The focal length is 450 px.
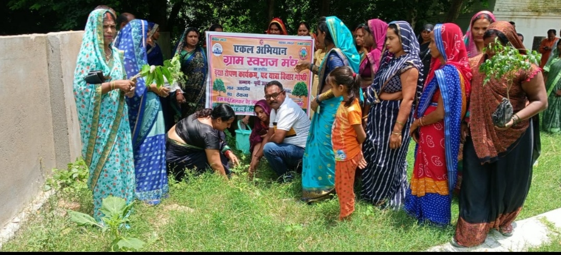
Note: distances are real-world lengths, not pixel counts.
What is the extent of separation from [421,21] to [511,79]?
25.2 ft

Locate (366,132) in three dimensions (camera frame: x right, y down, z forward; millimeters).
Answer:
(795, 46, 4160)

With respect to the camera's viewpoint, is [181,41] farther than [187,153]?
Yes

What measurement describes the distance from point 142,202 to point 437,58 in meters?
2.78

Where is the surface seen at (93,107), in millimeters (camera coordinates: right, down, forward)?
(-1425, -149, 3434)

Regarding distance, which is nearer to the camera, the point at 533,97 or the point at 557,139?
the point at 533,97

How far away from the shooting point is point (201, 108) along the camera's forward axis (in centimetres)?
587

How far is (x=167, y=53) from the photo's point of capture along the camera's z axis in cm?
915

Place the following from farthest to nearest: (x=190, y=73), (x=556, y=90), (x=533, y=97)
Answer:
(x=556, y=90) > (x=190, y=73) > (x=533, y=97)

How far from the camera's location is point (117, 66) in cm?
361

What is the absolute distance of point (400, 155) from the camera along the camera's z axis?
4.01 meters

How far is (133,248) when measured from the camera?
3141 millimetres

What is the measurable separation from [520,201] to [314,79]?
317 cm

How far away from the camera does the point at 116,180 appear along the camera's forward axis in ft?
11.8

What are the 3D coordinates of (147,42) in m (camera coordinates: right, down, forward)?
(-1.47, -0.94, 4.99)

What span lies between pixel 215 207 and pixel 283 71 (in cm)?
220

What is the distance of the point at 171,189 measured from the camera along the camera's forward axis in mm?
4375

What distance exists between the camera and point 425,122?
11.5 ft

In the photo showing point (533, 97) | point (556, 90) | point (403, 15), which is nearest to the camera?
point (533, 97)

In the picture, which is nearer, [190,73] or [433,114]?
[433,114]

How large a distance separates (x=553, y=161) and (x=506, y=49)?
3.16 m

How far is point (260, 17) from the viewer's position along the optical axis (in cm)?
1012

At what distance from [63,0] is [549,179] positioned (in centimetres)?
743
